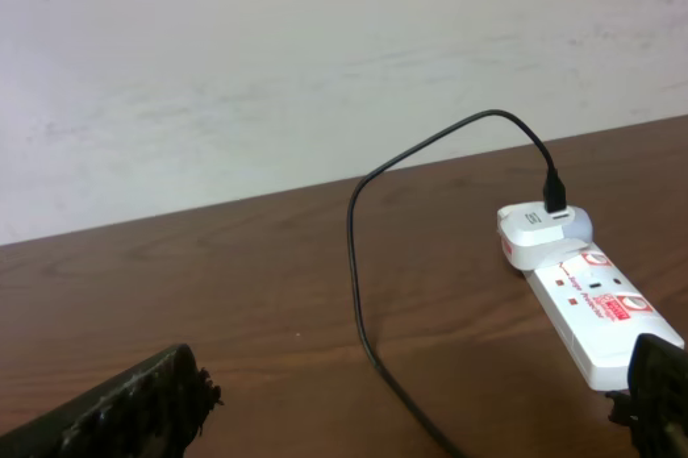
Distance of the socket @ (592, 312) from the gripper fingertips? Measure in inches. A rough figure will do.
10 in
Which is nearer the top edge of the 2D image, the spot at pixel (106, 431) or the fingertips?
the fingertips
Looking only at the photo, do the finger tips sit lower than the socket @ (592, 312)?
yes
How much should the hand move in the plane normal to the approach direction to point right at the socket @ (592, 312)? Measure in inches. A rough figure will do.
5 in right / 4 in down
